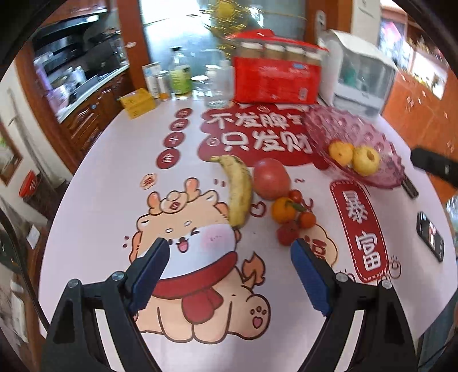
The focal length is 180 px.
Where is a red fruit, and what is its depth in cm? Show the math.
Position in the image: (288, 231)
Edge pixels: (278, 242), (297, 224)
Size in pixels = √((297 − 278)² + (242 − 224)²) = 26 px
Actual size ≈ 3.6 cm
Depth = focal length × actual size ÷ size in pixels = 180 × 3.6 ÷ 26 = 24.9 cm
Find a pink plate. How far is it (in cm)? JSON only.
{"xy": [326, 124], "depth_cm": 37.7}
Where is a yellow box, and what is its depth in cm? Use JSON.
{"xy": [137, 102], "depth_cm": 47.5}
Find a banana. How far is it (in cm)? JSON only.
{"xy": [239, 176], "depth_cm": 28.0}
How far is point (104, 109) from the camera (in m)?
1.19
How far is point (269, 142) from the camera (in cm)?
38.1
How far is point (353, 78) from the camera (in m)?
0.37
